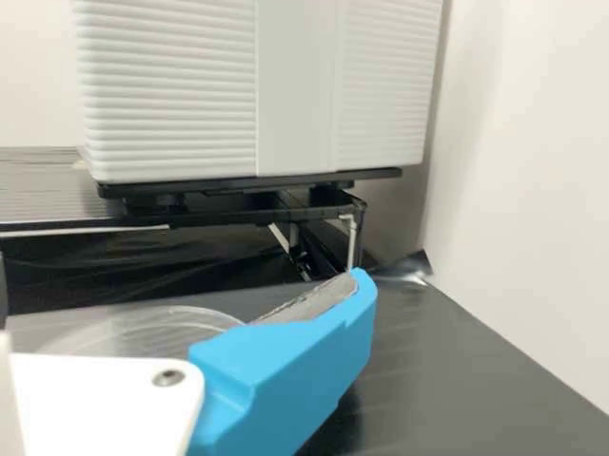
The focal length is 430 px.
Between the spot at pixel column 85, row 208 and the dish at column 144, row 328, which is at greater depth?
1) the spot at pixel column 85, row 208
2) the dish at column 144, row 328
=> 1
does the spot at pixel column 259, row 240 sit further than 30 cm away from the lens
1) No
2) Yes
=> 2
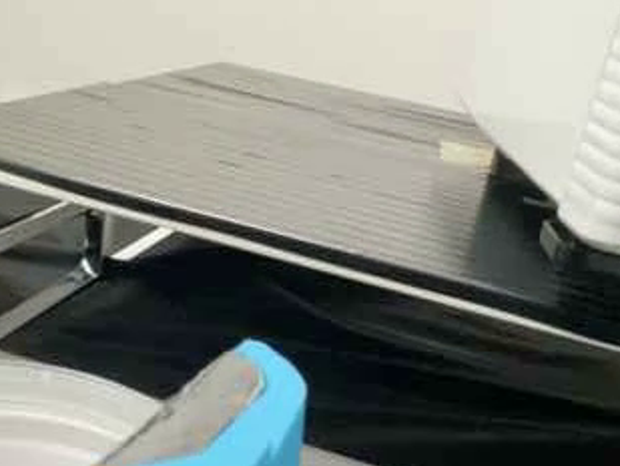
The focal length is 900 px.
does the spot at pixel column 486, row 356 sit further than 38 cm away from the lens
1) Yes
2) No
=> 1
